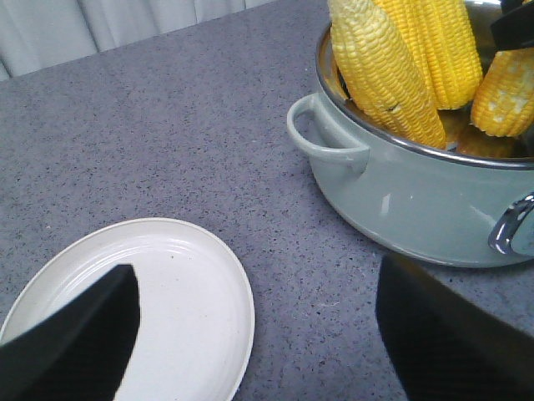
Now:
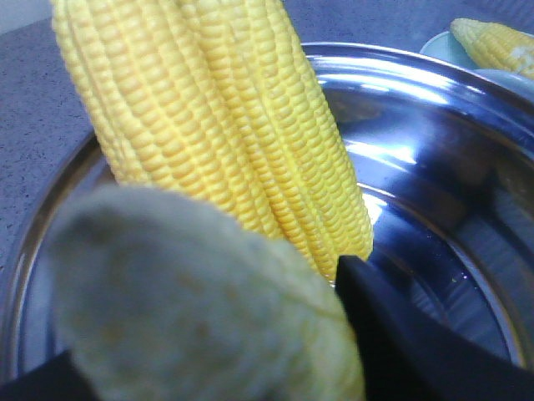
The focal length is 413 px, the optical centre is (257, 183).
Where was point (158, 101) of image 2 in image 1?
out of view
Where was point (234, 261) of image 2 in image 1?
out of view
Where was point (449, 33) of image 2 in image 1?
out of view
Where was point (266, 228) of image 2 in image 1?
[420, 51]
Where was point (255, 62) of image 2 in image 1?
out of view
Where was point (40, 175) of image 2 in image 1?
[287, 71]
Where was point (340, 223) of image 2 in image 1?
[462, 65]
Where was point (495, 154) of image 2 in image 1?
out of view
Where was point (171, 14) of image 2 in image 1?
out of view
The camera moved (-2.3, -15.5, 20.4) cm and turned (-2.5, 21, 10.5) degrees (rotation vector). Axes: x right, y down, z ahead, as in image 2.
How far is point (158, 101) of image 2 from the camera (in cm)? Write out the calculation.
Match in image 1: out of view, so can't triangulate
Depth ≈ 13.3 cm
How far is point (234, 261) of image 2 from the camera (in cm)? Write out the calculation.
Match in image 1: out of view, so can't triangulate
Depth ≈ 6.3 cm
